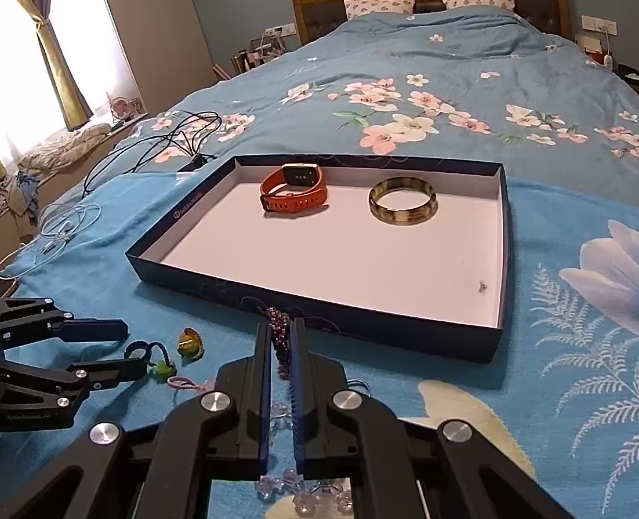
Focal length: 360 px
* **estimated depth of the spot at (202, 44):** 2.48 meters
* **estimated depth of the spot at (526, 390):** 0.16 meters
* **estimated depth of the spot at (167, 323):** 0.25 meters
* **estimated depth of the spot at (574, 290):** 0.20 meters
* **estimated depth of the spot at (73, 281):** 0.32 meters
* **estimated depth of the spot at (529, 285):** 0.22 meters
